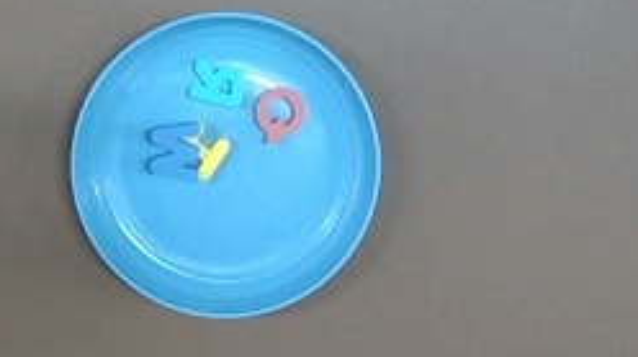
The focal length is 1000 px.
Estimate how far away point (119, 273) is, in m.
0.64
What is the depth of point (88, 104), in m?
0.63
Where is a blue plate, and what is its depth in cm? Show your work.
Location: (227, 142)
Edge pixels: (73, 165), (379, 165)
Size in pixels = 379 - 73 = 306 px
Real size ≈ 19.7 cm
Distance from the camera = focal length · real size / size in pixels = 1000 · 19.7 / 306 = 64.4 cm
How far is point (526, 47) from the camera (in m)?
0.66
